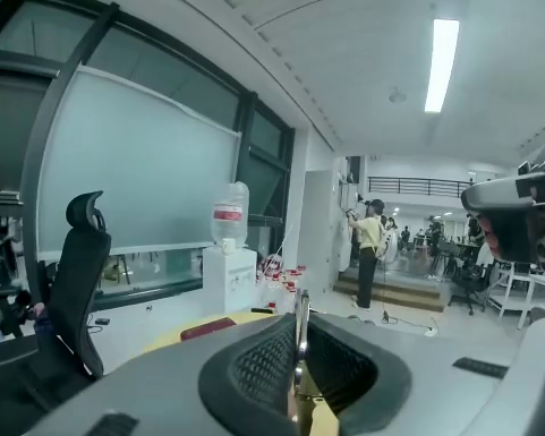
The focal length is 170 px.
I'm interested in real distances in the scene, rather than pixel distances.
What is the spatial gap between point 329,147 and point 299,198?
4.888 ft

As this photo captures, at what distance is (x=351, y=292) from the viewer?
2267mm

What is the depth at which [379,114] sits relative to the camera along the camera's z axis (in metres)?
2.080

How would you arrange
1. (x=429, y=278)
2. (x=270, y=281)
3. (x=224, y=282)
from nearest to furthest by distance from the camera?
(x=224, y=282) → (x=270, y=281) → (x=429, y=278)

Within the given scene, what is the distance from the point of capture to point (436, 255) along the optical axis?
300.1 cm

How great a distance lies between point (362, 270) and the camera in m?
2.004

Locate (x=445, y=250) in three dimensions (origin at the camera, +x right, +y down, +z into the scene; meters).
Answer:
(3.639, 0.632, 2.522)

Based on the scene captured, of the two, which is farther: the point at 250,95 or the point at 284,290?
the point at 250,95

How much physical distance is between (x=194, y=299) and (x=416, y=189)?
25.255ft

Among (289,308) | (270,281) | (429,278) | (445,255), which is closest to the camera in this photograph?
(289,308)

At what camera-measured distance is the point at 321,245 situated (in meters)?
2.122

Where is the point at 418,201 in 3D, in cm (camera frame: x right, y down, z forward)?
(562.8, -77.7, 529.1)

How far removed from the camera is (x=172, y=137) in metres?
1.276

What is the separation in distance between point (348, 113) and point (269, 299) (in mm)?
2796

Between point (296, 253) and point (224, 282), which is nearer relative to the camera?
point (224, 282)

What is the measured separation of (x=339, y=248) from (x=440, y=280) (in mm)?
1945

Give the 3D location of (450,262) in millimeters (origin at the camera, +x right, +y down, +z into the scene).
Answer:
(3934, 920, 2560)

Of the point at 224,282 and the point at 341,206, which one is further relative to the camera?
the point at 341,206

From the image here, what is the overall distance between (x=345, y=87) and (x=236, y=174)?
1.734 metres

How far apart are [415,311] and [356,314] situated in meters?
0.871

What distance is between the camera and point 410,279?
2.293 meters

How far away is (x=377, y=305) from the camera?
1.888 meters

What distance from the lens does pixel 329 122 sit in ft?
8.709
